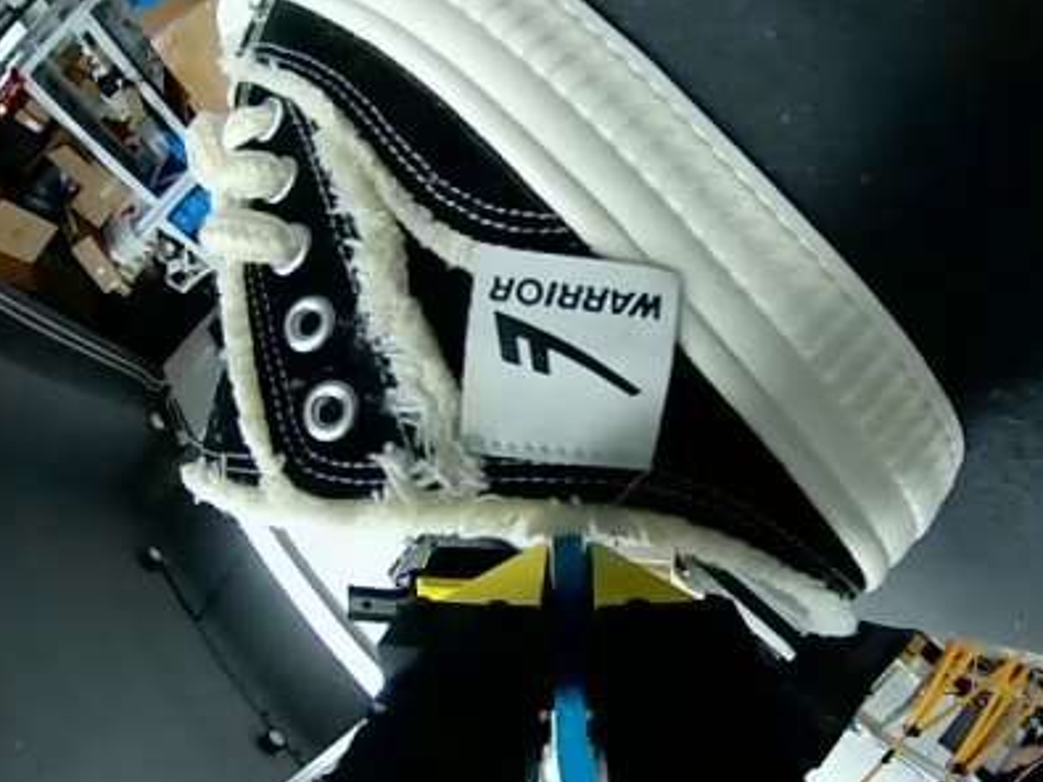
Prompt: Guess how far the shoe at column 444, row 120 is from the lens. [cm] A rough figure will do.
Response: 10

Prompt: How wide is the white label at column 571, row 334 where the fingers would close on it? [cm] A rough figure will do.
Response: 3

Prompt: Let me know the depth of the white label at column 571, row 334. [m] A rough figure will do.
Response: 0.09

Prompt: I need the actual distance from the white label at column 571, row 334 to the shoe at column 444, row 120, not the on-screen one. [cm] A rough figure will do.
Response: 5

